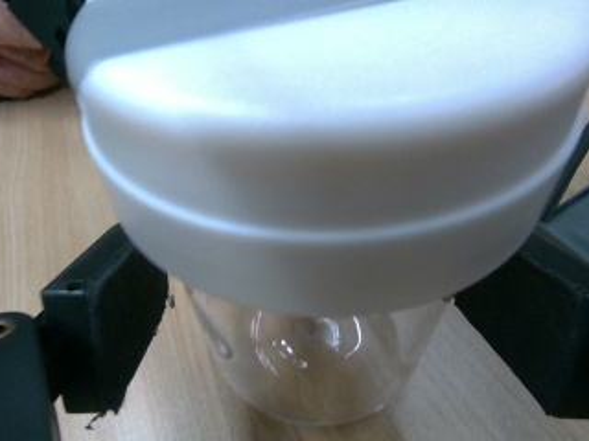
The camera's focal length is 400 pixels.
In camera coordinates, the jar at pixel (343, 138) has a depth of 4.4 cm.
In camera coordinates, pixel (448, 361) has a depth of 13.9 cm.
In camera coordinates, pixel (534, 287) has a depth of 7.5 cm.
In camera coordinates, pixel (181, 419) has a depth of 12.8 cm.
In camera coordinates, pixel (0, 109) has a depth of 26.2 cm.
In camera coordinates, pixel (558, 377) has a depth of 7.0 cm.
